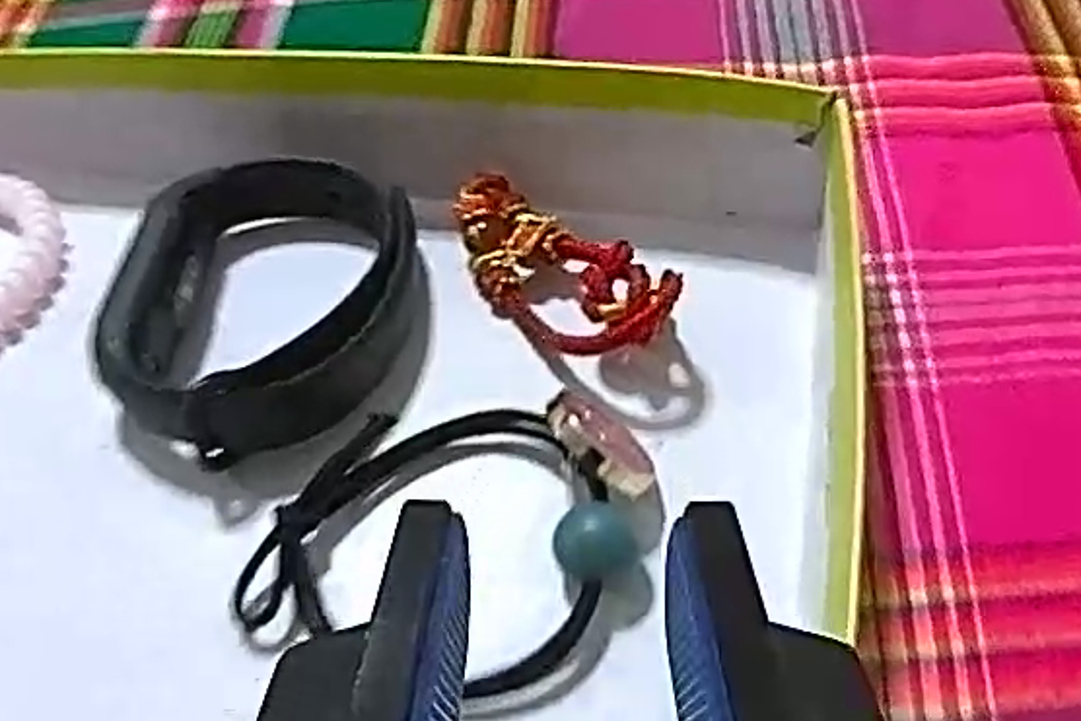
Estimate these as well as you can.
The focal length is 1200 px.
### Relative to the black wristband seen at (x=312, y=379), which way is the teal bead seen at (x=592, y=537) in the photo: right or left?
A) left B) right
B

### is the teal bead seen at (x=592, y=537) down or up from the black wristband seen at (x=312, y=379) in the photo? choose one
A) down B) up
A

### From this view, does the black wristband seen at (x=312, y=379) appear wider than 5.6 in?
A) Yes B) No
B

